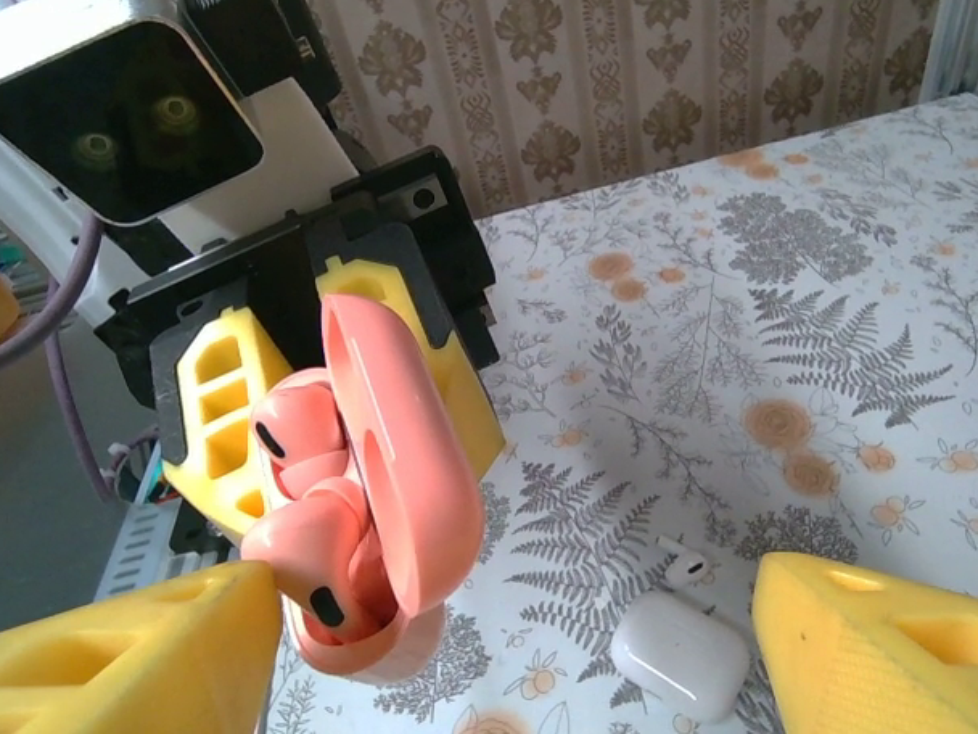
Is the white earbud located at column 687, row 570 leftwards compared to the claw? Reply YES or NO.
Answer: NO
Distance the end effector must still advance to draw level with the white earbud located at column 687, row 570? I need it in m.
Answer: 0.175 metres
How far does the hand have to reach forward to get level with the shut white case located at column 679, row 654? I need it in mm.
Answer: 129 millimetres
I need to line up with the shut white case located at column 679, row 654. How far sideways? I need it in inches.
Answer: right 3.1 inches
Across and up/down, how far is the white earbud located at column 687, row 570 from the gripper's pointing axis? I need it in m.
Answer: right 0.093 metres, down 0.171 metres
